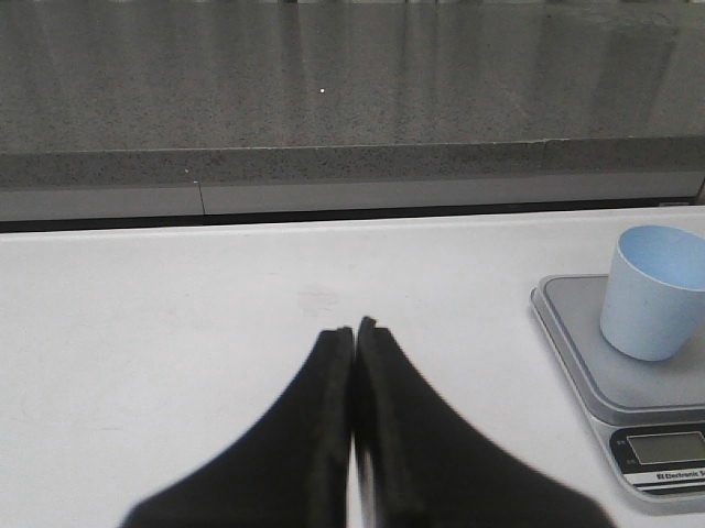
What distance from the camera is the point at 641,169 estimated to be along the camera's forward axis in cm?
62.0

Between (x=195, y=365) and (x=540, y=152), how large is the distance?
408 mm

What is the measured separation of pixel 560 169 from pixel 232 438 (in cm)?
43.7

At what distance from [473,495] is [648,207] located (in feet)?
2.309

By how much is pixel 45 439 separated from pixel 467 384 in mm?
315

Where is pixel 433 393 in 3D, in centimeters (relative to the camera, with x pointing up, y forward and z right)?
(-2.5, 8.9, 1.3)

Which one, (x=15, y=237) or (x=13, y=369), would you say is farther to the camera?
(x=15, y=237)

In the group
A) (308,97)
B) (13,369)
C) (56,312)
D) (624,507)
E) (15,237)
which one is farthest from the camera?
(308,97)

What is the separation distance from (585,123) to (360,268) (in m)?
0.308

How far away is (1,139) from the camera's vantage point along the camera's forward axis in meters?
0.558

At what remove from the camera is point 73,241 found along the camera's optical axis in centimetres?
57.6

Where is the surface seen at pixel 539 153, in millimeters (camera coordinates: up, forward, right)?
(93, 583, 200)

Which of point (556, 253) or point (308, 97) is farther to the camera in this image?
point (308, 97)

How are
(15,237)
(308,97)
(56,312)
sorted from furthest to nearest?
(308,97) > (15,237) > (56,312)

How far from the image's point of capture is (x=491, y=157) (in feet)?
1.903

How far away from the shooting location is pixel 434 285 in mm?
532

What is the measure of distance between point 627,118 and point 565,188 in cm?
10.6

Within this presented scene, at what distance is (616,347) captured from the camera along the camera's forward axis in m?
0.417

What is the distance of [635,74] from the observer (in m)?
0.756

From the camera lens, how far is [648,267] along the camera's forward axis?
0.416m

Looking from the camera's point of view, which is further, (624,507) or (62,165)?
(62,165)

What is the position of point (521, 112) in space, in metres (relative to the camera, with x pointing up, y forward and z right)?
(0.149, 0.636, 0.197)

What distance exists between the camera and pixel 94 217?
59.8 centimetres
